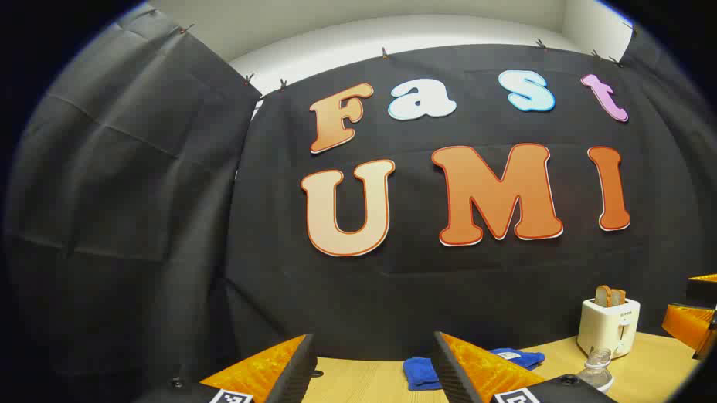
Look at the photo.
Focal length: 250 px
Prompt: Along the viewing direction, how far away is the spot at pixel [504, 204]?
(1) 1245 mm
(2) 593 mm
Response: 2

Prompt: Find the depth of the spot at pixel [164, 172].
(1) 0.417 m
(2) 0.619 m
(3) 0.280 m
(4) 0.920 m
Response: 2

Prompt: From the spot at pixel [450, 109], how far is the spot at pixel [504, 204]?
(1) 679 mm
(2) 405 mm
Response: 2

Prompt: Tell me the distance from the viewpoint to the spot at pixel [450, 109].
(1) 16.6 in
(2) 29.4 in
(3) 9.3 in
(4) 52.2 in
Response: 2

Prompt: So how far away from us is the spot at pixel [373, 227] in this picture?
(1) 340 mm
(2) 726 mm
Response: 2

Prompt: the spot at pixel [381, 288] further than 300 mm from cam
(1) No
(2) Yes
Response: 2

